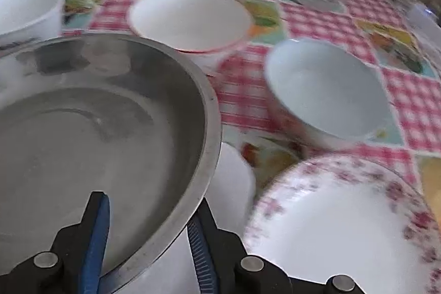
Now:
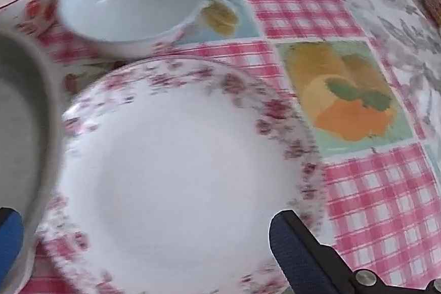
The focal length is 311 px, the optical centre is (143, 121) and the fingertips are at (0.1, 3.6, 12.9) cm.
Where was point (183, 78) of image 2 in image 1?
[360, 177]
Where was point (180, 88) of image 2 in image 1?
[354, 186]
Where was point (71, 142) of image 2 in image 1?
[261, 220]
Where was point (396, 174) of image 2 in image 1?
out of view
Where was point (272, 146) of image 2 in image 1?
[411, 250]
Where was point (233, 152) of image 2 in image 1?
[384, 251]
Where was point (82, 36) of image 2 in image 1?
[290, 113]
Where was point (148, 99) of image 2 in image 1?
[328, 191]
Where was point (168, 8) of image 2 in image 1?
[356, 107]
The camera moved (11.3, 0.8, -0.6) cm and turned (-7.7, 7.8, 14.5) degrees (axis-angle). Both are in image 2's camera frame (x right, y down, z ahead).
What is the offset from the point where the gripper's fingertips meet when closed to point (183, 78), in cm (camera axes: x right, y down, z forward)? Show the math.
Same point in image 1: (360, 177)
Lens distortion: too large to triangulate
Depth by eye ≈ 22.8 cm
Right of the camera = (x - centre x) · depth / focal length = (183 - 143) · 22.8 / 311 = 2.9 cm
Down from the camera = (y - centre y) · depth / focal length = (78 - 121) · 22.8 / 311 = -3.2 cm
Offset = (right, down, depth) - fingertips = (2.9, -3.2, 22.8) - (0.1, 3.6, 12.9) = (2.8, -6.8, 9.9) cm
Between the fingers? no
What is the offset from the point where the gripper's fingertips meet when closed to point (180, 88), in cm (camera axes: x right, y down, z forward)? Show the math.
Same point in image 1: (354, 186)
Lens distortion: too large to triangulate
Depth by eye ≈ 22.9 cm
Right of the camera = (x - centre x) · depth / focal length = (180 - 143) · 22.9 / 311 = 2.7 cm
Down from the camera = (y - centre y) · depth / focal length = (88 - 121) · 22.9 / 311 = -2.4 cm
Offset = (right, down, depth) - fingertips = (2.7, -2.4, 22.9) - (0.1, 3.6, 12.9) = (2.6, -6.0, 10.0) cm
Between the fingers? no
